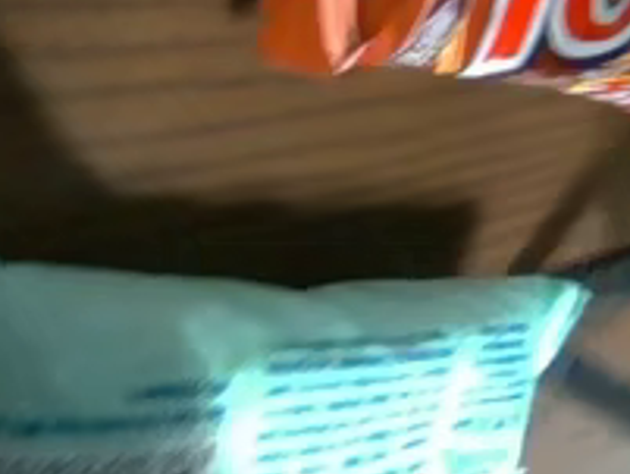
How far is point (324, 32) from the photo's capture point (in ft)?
0.382

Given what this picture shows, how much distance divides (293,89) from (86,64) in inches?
1.43

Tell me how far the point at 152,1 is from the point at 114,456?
4.7cm

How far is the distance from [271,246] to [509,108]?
2.51 inches

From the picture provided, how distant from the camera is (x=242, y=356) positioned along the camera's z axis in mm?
110

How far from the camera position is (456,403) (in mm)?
149

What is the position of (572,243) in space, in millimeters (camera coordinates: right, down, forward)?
(56, 1, 234)

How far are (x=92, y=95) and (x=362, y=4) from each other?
3.3cm

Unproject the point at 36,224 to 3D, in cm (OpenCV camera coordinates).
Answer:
(-2.9, -0.1, 10.4)

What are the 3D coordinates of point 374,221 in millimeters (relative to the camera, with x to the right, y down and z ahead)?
(9, -3, 160)

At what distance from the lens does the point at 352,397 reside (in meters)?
0.128

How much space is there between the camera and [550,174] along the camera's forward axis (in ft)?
0.689

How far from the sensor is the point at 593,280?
0.672 ft

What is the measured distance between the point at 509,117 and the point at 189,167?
3.23 inches

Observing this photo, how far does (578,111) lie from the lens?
211 mm

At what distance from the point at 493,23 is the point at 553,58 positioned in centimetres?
2.2

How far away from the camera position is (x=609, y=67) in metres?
0.164

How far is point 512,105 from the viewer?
185mm
